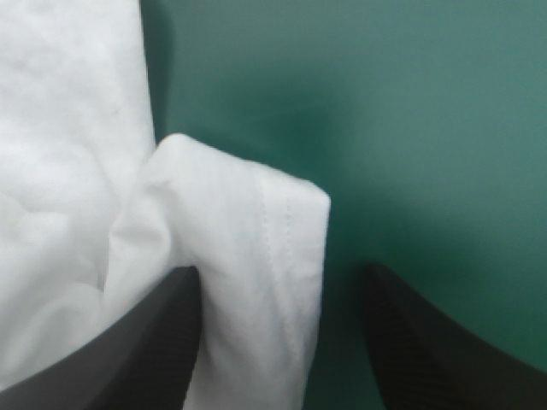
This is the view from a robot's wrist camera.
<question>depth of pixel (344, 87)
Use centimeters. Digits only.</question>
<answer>11</answer>
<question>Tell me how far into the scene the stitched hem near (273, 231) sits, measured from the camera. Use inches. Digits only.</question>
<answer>5</answer>
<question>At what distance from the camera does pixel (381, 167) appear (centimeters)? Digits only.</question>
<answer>11</answer>
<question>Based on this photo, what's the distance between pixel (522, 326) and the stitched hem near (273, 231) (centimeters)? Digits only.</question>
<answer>8</answer>
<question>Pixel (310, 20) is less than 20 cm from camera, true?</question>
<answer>Yep</answer>
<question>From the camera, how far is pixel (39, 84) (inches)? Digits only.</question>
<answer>5</answer>
